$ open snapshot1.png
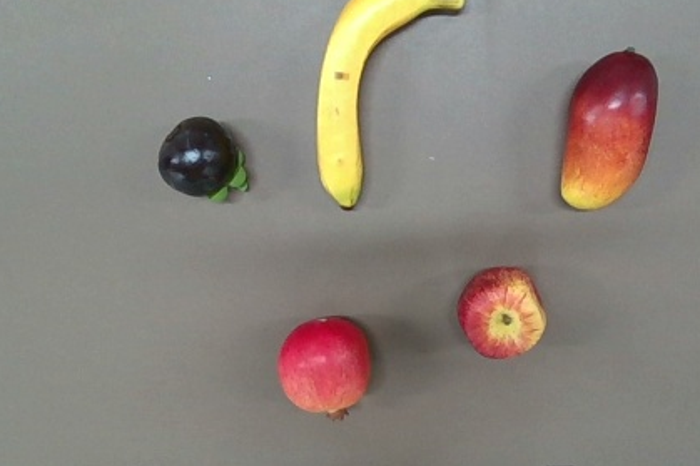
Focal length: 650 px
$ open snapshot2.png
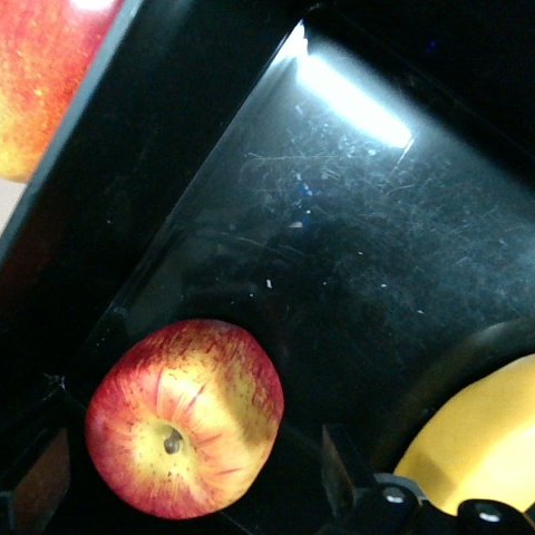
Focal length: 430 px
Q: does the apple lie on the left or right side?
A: Left
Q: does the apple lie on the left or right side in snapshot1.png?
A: Right
